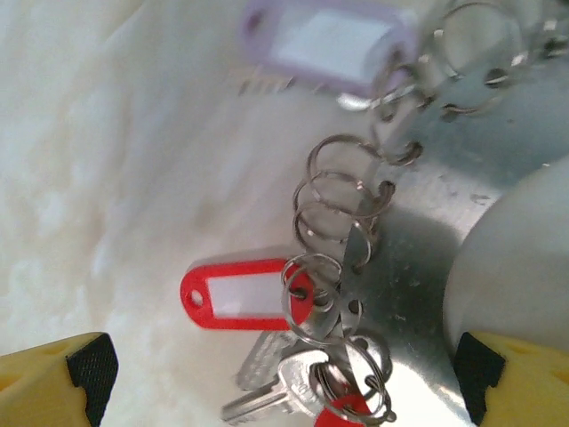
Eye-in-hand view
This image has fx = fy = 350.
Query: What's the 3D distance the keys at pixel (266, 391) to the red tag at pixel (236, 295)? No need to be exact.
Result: 35 millimetres
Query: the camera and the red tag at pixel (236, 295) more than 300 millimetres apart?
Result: no
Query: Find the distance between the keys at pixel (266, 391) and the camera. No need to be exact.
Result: 119 millimetres
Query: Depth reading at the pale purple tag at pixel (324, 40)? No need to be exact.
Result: 93 millimetres
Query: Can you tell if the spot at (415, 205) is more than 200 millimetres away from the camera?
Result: no
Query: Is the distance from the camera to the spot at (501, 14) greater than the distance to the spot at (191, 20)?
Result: no
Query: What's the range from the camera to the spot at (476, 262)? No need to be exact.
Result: 88 millimetres
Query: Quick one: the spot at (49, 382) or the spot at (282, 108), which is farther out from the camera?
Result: the spot at (282, 108)
